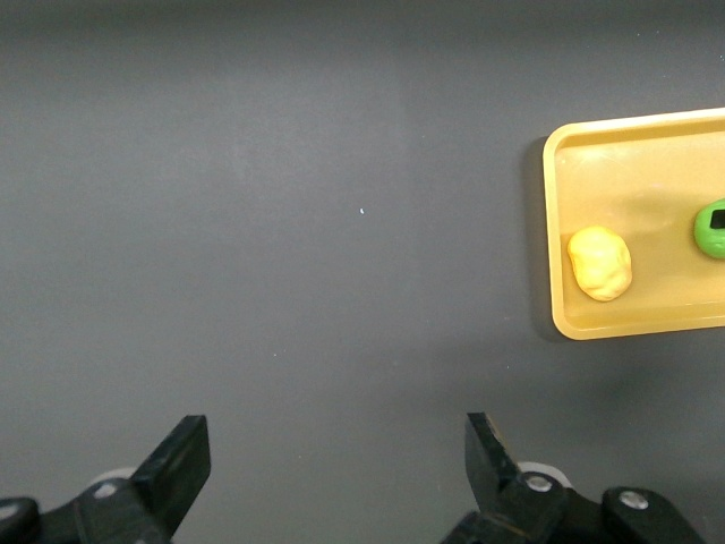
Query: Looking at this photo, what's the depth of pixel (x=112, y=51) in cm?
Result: 54.4
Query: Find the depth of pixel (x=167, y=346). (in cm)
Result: 58.1
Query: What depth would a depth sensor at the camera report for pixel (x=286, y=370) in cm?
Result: 58.2
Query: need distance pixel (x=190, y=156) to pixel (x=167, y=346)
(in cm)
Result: 24.9
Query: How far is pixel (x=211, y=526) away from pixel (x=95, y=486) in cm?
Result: 60.2
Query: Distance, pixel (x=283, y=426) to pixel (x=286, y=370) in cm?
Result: 7.9
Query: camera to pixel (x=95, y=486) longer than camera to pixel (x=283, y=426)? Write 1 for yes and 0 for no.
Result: 0
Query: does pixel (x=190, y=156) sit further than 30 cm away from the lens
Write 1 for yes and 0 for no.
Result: 1
